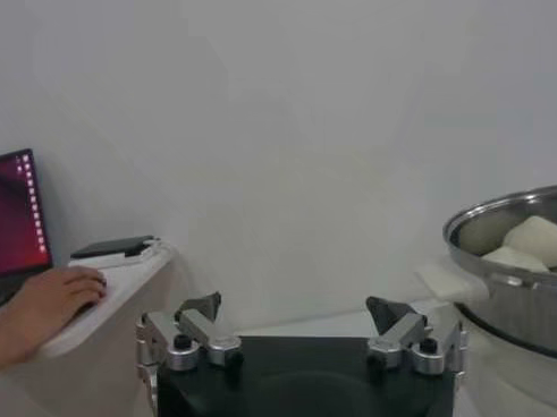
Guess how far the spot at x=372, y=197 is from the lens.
approximately 68.3 cm

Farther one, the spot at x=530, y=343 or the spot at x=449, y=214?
the spot at x=449, y=214

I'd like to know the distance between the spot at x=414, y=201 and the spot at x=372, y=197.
approximately 7.5 cm

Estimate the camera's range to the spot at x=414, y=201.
approximately 67.5 cm

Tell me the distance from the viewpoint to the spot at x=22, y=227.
approximately 75.6 cm

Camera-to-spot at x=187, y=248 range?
approximately 75.0 cm

